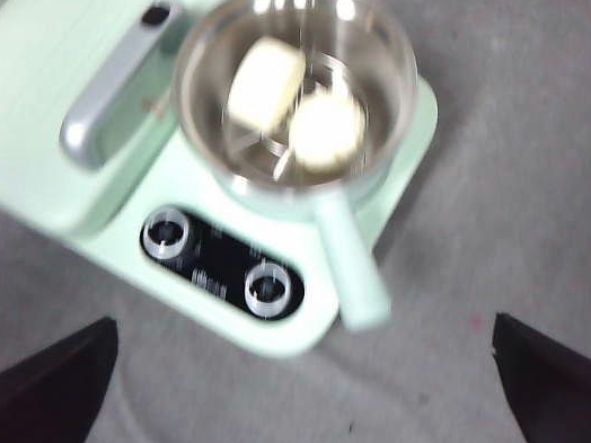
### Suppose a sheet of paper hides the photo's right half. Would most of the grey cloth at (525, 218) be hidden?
Yes

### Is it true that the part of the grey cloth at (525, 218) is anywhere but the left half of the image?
Yes

